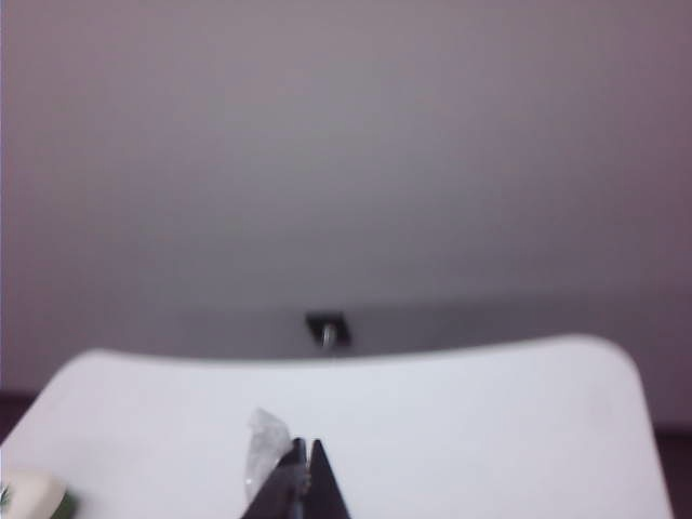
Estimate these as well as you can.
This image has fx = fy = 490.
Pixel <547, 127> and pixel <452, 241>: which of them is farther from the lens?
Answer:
My answer is pixel <452, 241>.
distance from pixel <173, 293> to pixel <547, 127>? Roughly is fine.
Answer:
Close to 0.85 metres.
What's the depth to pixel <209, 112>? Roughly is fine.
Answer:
Around 0.78 metres.
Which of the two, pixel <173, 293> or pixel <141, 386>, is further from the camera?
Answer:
Probably pixel <173, 293>.
